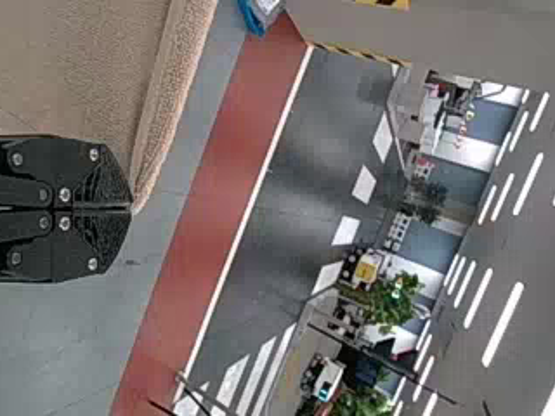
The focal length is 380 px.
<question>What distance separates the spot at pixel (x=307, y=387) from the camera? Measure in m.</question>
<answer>It's 8.535 m away.</answer>
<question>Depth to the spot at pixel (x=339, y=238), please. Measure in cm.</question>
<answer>That's 692.3 cm.</answer>
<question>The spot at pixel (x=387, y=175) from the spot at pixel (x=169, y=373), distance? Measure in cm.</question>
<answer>Roughly 755.1 cm.</answer>
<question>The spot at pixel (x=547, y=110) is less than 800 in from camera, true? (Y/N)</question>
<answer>Y</answer>
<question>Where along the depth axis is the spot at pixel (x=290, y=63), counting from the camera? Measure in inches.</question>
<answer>It's roughly 108.7 in from the lens.</answer>
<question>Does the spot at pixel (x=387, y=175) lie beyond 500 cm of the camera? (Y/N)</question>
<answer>Y</answer>
